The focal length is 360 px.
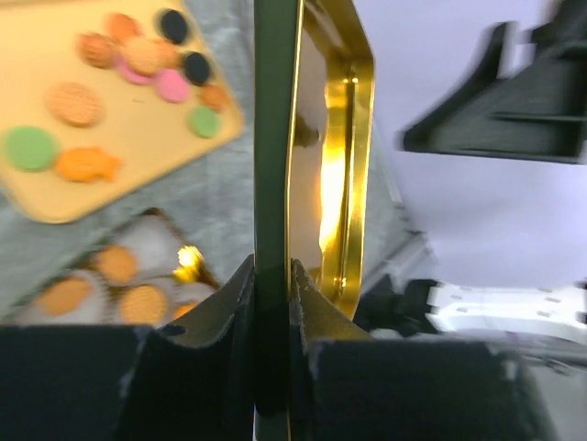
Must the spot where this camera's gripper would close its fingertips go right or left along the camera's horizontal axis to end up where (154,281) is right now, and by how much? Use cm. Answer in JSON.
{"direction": "left", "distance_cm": 15.0}

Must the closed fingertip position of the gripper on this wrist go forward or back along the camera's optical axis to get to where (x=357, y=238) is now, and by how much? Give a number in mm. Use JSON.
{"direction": "forward", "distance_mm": 120}

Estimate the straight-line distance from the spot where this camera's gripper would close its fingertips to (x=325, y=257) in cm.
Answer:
9.3

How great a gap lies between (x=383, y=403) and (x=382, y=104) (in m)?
0.858

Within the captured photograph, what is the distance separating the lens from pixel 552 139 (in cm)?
20.4

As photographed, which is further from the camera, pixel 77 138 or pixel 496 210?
pixel 496 210

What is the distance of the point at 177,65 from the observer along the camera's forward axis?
1.583 ft

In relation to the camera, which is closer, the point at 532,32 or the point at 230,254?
the point at 532,32

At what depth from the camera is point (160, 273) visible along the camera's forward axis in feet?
1.358

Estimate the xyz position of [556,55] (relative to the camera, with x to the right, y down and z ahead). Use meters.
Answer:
(0.144, -0.091, 0.194)

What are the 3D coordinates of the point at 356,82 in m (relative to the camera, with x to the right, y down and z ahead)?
(0.044, -0.097, 0.247)

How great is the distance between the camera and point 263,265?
10.7cm

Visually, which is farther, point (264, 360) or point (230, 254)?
point (230, 254)

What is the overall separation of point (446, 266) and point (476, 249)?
0.090 metres

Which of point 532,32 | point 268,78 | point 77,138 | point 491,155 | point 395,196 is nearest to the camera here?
point 268,78

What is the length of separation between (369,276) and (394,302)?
0.340 feet

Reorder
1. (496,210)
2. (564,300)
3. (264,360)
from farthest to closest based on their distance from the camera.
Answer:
(496,210) > (564,300) > (264,360)

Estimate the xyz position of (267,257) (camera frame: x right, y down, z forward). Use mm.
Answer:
(-7, 10, 107)

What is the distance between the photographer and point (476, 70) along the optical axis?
0.908 feet

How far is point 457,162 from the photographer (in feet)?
2.483

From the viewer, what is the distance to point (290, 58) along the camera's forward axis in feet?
0.311

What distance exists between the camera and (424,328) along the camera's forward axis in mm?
563

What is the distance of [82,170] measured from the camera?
0.374 meters

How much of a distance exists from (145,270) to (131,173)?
0.116m

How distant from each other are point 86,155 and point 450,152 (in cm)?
35.6

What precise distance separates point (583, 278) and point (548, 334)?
335mm

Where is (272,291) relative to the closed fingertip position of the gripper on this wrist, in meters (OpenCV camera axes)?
(0.000, 0.003, -0.044)
